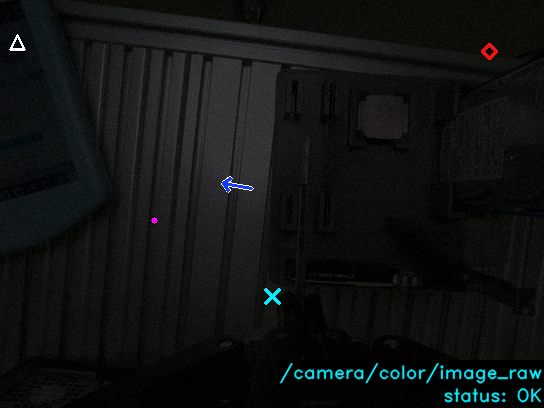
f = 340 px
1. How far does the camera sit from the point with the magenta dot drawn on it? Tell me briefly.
About 13.3 in.
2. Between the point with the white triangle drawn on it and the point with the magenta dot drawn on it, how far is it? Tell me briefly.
approx 7.6 in
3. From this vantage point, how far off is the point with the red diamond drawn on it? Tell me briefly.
Estimated at 47.7 in.
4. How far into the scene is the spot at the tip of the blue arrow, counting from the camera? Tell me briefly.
Looks like 13.4 in.
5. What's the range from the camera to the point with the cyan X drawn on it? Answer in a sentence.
It's 13.7 in away.
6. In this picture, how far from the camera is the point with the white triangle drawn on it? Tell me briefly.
Close to 11.3 in.
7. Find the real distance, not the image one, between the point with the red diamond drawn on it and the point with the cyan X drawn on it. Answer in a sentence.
I get 53.2 in.
